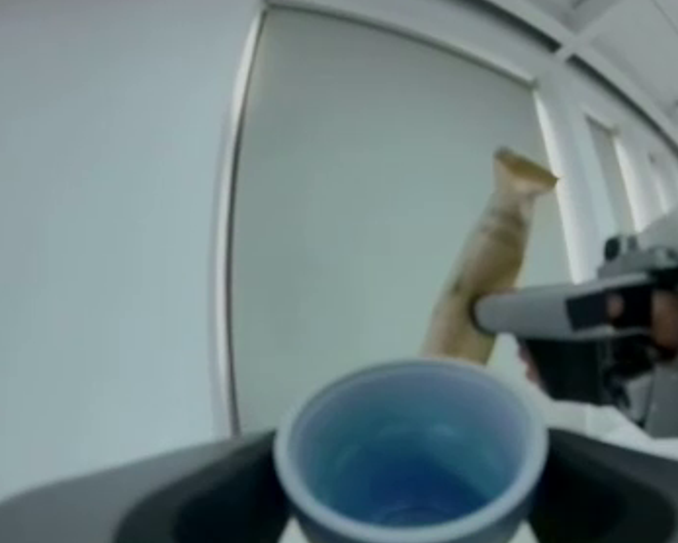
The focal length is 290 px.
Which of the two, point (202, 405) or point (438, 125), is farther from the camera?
point (438, 125)

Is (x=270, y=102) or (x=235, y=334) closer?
(x=235, y=334)

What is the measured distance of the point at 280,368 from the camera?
0.793m

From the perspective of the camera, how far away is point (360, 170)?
992 millimetres

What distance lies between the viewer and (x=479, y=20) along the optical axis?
3.650 ft

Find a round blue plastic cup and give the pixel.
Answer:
(411, 465)

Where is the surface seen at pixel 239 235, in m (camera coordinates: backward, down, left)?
(-0.849, -0.103, 0.286)

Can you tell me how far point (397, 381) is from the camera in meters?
0.093

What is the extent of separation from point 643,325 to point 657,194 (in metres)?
2.563

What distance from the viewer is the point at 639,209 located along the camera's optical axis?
136.8 centimetres

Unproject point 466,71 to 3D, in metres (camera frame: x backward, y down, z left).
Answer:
(-1.258, -1.047, -0.602)

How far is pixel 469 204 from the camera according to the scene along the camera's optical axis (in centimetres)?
108.1

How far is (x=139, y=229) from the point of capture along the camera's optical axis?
0.641 meters

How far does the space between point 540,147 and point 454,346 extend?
1.678m

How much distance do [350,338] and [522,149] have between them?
126.5 cm

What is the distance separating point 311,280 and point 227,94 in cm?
57.5

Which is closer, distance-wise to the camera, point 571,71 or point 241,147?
point 241,147

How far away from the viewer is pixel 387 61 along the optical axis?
1132mm
